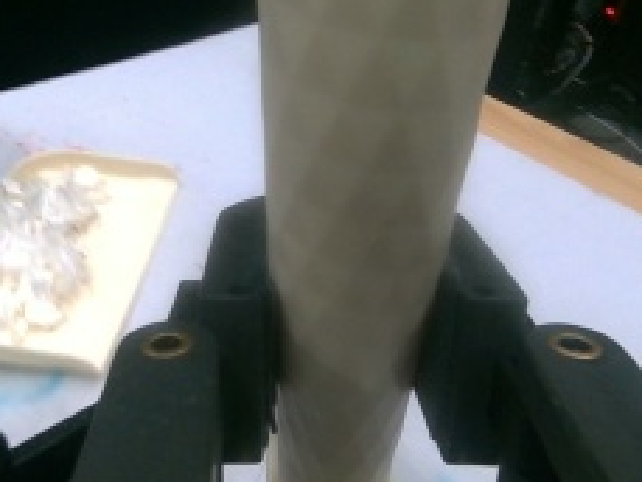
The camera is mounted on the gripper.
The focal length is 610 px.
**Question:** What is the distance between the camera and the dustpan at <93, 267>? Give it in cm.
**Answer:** About 34.9cm.

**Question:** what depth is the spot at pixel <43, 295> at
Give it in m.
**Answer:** About 0.329m.

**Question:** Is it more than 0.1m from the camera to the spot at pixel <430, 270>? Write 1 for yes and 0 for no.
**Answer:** 0

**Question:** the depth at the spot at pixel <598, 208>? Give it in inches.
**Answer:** About 17.1in.

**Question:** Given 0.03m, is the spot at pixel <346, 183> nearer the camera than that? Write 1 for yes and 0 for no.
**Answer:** 0

